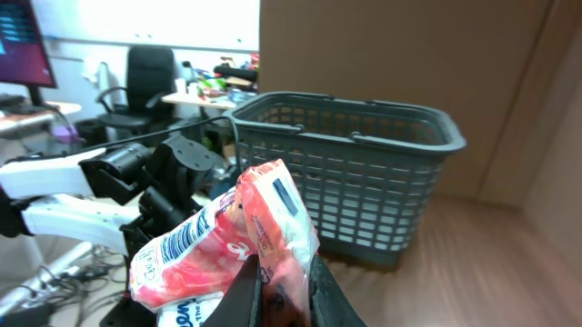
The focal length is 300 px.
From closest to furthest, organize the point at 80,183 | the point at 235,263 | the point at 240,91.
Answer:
the point at 235,263
the point at 80,183
the point at 240,91

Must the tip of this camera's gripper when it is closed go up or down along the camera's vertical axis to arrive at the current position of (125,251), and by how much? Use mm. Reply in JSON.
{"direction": "down", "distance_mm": 99}

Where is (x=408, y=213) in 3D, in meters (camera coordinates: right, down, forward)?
(0.217, 0.093, 0.529)

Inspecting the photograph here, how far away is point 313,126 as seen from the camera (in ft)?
2.55

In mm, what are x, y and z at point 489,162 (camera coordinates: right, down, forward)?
(546, -1, 793)

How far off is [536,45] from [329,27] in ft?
1.56

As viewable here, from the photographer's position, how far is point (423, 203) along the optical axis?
0.53 meters

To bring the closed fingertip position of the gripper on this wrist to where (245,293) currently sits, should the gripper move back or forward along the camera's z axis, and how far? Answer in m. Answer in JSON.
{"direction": "back", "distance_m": 0.027}

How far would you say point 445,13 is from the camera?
68.7cm

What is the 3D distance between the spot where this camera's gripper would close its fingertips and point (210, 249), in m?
0.03

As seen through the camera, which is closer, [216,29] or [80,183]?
[80,183]

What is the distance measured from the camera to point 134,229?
42.5 centimetres

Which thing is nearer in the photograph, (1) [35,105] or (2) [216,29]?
(1) [35,105]

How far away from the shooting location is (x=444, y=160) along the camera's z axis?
0.48 metres

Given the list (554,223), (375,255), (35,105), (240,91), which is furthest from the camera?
(240,91)

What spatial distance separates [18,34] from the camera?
3.376 ft

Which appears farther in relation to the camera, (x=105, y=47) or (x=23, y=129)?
(x=105, y=47)

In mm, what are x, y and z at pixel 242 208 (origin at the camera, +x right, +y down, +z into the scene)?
(-14, 14, 89)

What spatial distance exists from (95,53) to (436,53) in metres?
2.71

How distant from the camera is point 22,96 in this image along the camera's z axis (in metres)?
1.13

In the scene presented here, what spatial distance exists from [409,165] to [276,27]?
1.778ft

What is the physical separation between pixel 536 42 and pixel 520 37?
0.04 meters

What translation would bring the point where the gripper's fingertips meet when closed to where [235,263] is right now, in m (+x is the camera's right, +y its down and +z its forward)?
(-0.017, -0.001, 0.004)

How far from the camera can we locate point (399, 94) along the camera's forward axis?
784 millimetres

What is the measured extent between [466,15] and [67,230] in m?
0.92

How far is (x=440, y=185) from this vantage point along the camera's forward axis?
0.86 metres

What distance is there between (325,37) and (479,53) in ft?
1.23
